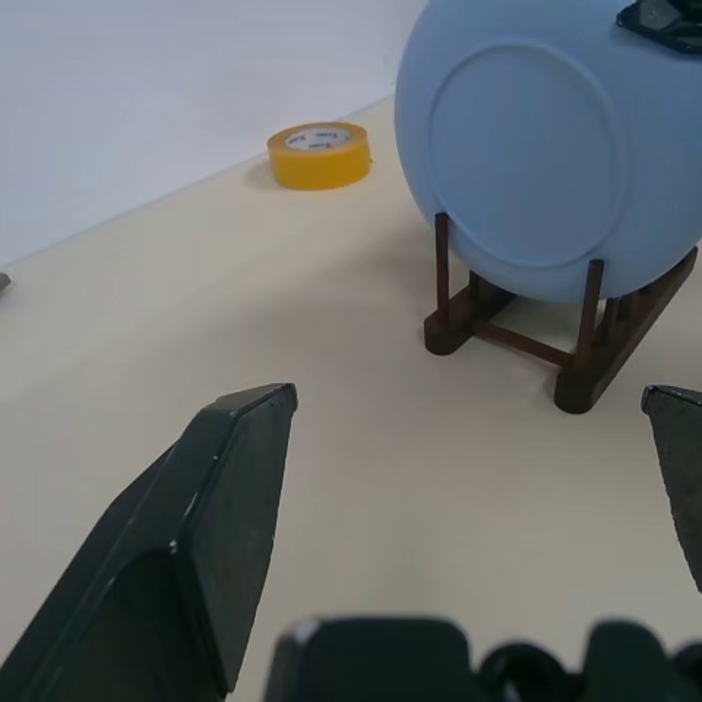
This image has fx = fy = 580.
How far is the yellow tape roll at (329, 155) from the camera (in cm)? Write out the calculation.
Actual size ≈ 9.6 cm
Opposite edges: (270, 160), (369, 153)
Size in the image = √((369 − 270)² + (160 − 153)²) = 99 px
Distance = focal length × actual size ÷ size in the image = 580 × 9.6 ÷ 99 = 56.2 cm
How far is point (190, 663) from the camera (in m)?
0.064
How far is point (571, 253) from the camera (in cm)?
27.4
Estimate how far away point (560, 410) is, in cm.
31.3
